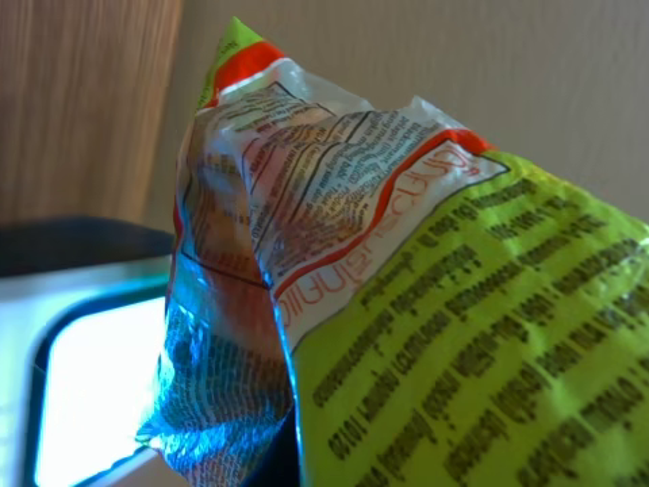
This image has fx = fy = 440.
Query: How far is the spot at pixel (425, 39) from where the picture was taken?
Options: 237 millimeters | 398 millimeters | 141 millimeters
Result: 237 millimeters
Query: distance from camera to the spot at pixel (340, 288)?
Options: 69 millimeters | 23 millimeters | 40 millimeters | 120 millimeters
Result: 69 millimeters
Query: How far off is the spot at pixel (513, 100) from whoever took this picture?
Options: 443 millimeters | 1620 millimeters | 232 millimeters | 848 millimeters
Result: 232 millimeters
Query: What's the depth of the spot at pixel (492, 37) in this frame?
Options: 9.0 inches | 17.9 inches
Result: 9.0 inches
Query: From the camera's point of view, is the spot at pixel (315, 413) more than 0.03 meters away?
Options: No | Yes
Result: Yes
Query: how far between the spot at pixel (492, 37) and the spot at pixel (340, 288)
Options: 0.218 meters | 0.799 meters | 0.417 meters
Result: 0.218 meters
